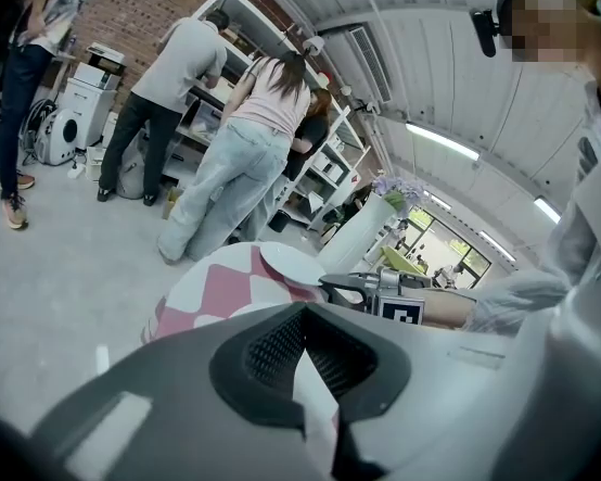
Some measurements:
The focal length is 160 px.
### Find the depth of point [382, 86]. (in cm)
161.4 centimeters or so.

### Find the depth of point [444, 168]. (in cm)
266.7 centimeters or so.

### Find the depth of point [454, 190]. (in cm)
297.7 centimeters or so.

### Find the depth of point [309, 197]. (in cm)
243.1 centimeters or so.

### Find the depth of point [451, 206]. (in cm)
326.2 centimeters or so.

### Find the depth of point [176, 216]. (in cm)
73.0 centimeters or so.

